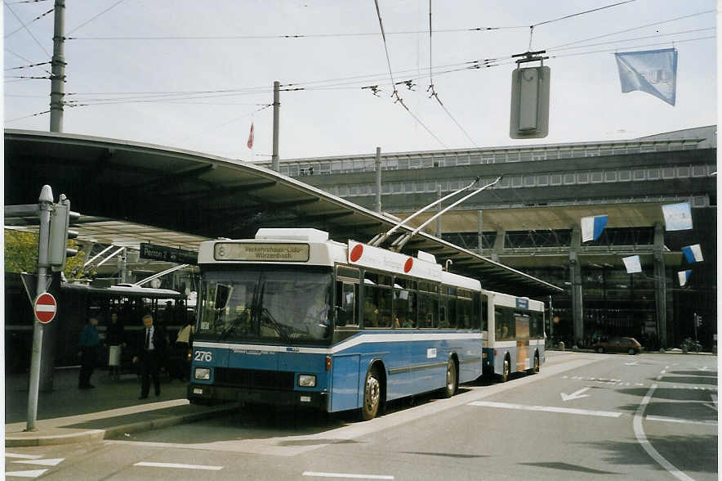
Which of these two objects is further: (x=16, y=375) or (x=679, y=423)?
(x=16, y=375)

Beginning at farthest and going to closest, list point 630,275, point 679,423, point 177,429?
point 630,275 > point 679,423 > point 177,429

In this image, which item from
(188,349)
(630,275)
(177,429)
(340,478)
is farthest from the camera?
(630,275)

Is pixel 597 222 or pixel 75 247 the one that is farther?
pixel 597 222

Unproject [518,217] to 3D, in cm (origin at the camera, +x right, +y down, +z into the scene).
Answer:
(1275, -189, 6038)

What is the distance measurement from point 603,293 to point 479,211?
21.2 meters

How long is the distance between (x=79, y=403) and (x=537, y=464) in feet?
27.0

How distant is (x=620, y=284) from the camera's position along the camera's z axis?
67.5 metres

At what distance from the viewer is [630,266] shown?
5259 centimetres

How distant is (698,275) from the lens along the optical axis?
6222 centimetres

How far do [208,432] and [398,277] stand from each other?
4613mm

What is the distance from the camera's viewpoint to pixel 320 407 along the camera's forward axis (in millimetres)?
10930

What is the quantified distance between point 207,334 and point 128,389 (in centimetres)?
536

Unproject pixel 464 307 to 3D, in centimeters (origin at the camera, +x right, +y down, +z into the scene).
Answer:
(253, 163, 1827)

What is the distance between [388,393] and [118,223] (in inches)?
307

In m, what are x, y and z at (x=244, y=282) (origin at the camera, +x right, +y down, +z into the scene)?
(-1.80, 0.65, 11.50)

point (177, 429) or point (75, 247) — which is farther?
point (75, 247)

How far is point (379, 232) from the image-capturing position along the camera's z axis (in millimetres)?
21328

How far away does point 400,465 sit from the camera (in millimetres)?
8516

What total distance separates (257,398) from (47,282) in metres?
3.44

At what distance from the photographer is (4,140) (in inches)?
444

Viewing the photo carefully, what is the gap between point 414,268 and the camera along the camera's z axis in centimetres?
1478

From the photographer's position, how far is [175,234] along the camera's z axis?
19.7 m
